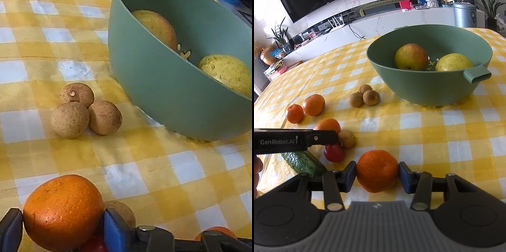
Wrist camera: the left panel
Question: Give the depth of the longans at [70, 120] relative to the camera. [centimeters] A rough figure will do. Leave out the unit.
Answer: 21

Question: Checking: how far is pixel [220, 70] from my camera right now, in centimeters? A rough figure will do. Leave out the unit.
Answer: 28

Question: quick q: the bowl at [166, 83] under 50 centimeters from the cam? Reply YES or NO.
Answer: YES

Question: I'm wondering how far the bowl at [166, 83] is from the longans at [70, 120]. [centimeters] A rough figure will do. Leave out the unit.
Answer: 7

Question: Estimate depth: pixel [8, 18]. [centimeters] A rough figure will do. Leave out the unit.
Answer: 29

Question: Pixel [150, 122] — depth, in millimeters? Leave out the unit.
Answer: 268

